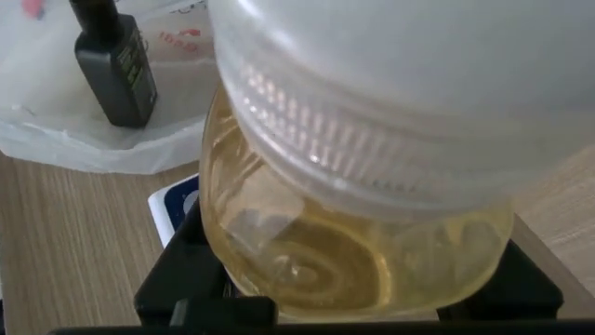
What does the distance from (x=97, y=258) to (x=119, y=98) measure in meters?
0.15

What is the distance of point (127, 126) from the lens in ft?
1.09

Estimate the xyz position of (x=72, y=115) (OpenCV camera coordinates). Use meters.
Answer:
(-0.226, -0.051, 0.305)

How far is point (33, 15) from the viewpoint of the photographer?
285 millimetres

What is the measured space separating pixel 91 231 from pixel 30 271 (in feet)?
0.16

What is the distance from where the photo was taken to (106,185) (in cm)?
28.7

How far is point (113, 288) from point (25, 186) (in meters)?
0.13

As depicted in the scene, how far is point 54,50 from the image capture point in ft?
1.00

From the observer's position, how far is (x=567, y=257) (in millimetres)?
289

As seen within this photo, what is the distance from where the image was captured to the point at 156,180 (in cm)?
29.8

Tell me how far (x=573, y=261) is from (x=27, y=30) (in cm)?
56.2

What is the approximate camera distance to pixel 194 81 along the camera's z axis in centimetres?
37.7

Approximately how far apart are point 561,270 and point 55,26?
0.55 metres

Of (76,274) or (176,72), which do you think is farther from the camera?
(176,72)

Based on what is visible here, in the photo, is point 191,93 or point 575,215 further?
point 191,93

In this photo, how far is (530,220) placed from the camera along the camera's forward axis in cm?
30.9

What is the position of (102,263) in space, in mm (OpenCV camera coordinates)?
(-160, 80, 249)

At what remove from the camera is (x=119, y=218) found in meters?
0.27

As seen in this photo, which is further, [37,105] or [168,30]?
[168,30]

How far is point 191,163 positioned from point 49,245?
0.438ft

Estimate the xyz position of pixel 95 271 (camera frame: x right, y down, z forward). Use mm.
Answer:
(-163, 85, 245)
